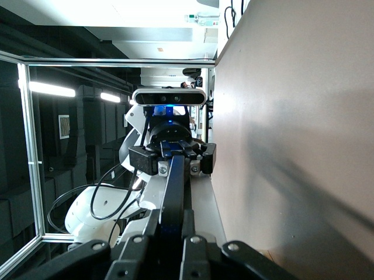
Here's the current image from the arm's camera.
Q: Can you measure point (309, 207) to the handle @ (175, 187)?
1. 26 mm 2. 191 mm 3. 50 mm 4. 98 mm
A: 2
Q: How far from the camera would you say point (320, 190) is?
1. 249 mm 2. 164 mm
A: 1
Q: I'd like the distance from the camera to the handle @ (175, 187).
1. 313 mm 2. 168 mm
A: 2
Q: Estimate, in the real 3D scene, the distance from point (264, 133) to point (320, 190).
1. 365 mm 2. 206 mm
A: 2
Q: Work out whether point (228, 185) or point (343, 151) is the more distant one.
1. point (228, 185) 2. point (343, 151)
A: 1
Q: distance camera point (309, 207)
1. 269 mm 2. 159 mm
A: 1
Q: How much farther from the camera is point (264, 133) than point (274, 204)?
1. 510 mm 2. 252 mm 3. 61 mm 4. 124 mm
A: 3
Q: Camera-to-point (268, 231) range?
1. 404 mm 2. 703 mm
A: 1
